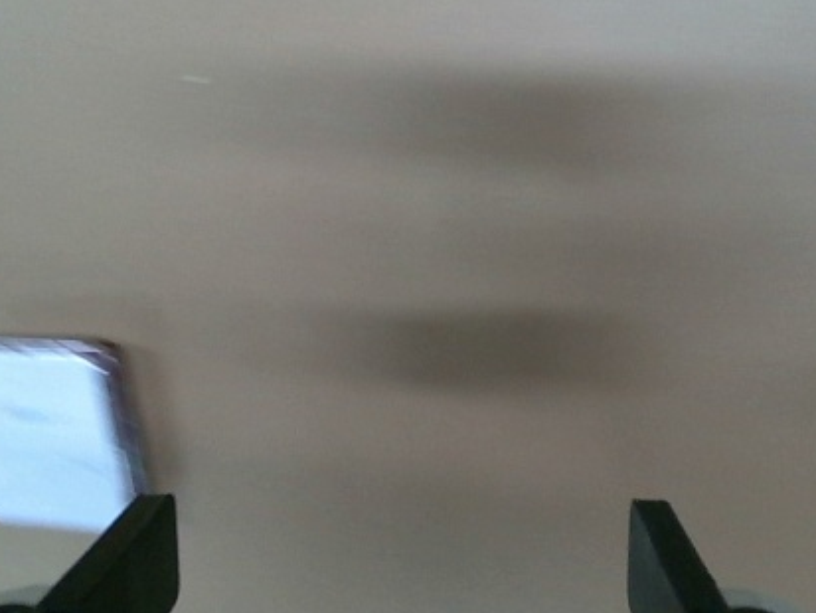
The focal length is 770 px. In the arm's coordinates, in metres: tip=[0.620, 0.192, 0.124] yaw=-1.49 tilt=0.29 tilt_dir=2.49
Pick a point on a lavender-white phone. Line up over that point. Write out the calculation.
Lavender-white phone: at (44, 430)
Going straight down, the gripper lands at: (493, 287)
Offset right in the picture ≈ -0.198 m
Offset up in the picture ≈ -0.075 m
Picture right, in the arm's axes = (cos(yaw), sin(yaw)) = (cos(-1.49), sin(-1.49)) = (0.081, -0.997)
Picture up, in the arm's axes = (-sin(yaw), cos(yaw)) = (0.997, 0.081)
Move = offset right * picture right + offset up * picture up = -0.198 * (0.081, -0.997) + (-0.075) * (0.997, 0.081) = (-0.091, 0.191) m
New position = tip + move = (0.620, 0.192) + (-0.091, 0.191) = (0.529, 0.383) m
Distance to move = sqrt((-0.091)^2 + 0.191^2) = 0.212 m
Lined up already (within 0.02 m)? 0.212 >= 0.02, so no
